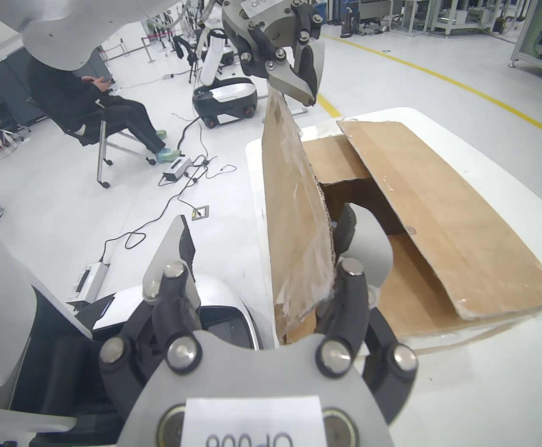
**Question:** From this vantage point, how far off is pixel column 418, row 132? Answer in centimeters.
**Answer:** Approx. 56 cm.

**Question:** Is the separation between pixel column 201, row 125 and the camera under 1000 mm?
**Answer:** No.

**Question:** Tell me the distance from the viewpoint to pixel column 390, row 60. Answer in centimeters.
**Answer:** Approx. 253 cm.

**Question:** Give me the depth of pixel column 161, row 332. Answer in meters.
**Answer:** Approx. 0.06 m.

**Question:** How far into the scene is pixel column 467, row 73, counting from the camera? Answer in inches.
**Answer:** Approx. 78 in.

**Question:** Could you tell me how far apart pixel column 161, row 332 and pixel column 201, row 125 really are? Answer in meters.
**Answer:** Approx. 2.38 m.

